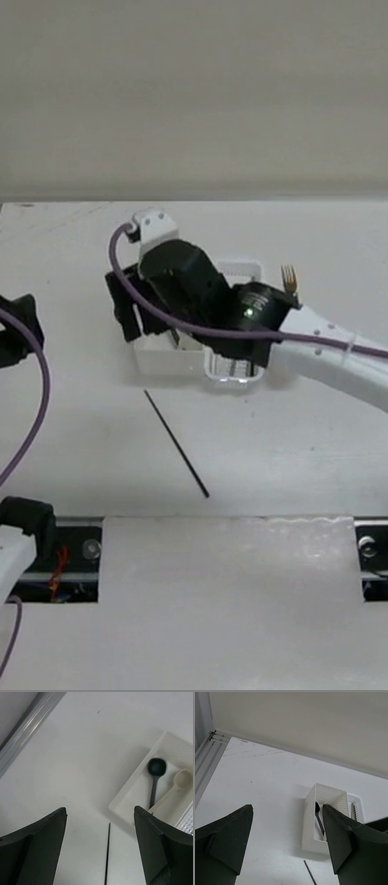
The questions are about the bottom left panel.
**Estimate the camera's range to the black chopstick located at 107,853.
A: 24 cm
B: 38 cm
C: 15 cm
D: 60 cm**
B

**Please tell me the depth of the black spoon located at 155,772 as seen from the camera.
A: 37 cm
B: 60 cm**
A

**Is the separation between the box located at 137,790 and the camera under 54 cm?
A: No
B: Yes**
B

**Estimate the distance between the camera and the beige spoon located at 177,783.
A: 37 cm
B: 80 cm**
A

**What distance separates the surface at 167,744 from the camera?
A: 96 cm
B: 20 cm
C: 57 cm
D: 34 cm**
D

